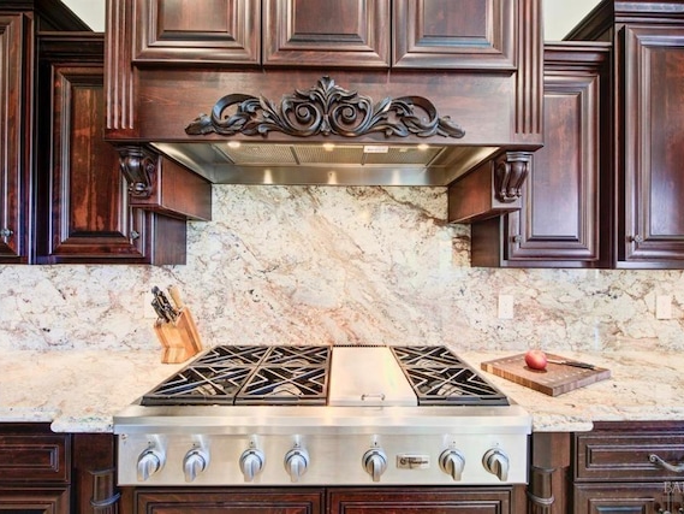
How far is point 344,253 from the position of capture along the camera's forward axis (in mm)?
1918

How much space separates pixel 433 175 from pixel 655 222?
3.08ft

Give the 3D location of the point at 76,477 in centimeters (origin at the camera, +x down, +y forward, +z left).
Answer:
(70, 116, 84)

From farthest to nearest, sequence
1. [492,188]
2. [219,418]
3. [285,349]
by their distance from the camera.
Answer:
[285,349], [492,188], [219,418]

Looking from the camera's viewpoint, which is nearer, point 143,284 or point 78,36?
point 78,36

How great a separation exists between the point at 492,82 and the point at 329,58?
581mm

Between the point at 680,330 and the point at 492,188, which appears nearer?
the point at 492,188

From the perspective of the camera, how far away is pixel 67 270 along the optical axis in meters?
1.84

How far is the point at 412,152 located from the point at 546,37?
1.16m

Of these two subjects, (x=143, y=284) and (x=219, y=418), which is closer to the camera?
(x=219, y=418)

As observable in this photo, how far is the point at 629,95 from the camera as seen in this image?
4.97ft

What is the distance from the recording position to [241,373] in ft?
4.73

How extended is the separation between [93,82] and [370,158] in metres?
1.18

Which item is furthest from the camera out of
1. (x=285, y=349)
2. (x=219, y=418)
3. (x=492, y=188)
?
(x=285, y=349)

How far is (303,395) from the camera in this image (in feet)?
4.02

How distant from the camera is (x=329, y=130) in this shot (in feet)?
4.21

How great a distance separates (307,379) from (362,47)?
1.21 metres

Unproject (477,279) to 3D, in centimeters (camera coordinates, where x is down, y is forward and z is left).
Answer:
(12, 192, -70)

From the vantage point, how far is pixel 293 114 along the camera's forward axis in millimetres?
1277

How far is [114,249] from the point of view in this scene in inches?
60.0

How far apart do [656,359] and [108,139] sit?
2.50 m

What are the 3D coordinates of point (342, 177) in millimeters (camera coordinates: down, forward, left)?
(-398, 1854, 1)

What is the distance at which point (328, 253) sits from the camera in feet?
6.29
